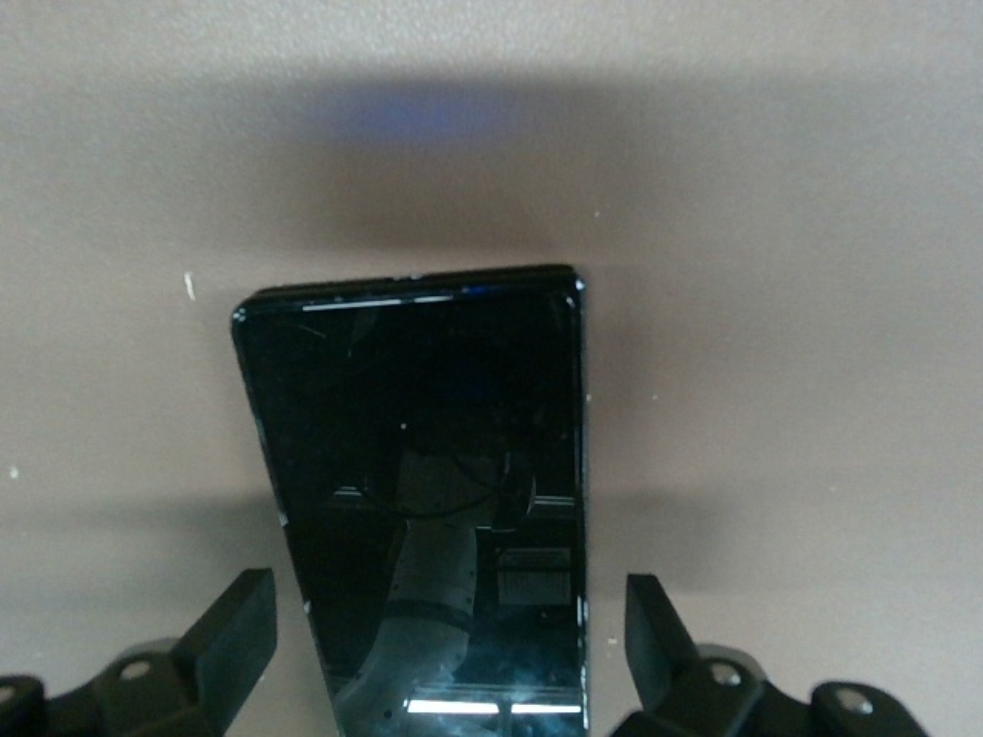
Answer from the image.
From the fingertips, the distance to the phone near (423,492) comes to 0.045 m.
